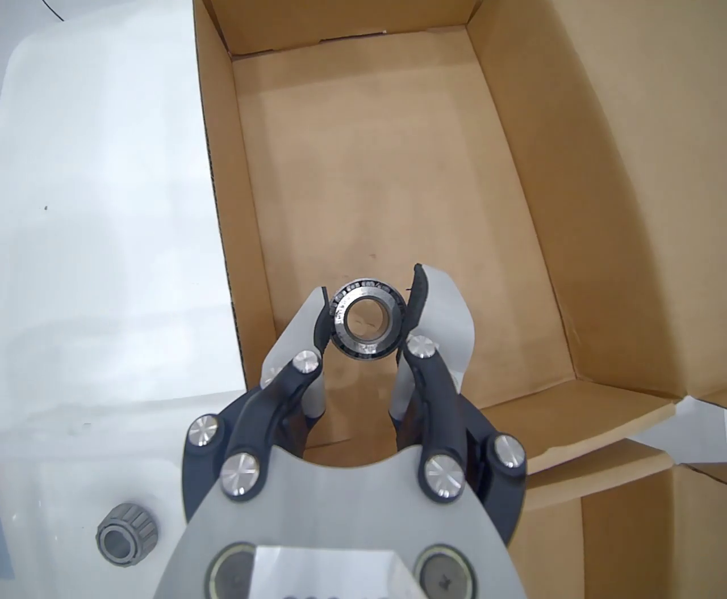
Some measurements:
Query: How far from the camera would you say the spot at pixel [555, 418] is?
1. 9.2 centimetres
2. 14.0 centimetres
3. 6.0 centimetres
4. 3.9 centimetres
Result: 2. 14.0 centimetres
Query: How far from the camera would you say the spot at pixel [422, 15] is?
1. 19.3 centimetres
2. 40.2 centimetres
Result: 1. 19.3 centimetres
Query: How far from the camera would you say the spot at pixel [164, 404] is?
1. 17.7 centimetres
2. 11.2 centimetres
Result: 1. 17.7 centimetres
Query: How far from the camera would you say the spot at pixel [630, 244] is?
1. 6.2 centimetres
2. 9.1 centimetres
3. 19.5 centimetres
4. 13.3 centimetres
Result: 4. 13.3 centimetres
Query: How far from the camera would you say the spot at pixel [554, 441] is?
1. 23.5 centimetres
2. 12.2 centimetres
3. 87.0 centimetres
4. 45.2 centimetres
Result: 2. 12.2 centimetres
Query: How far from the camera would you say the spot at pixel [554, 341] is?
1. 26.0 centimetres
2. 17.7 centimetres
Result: 2. 17.7 centimetres
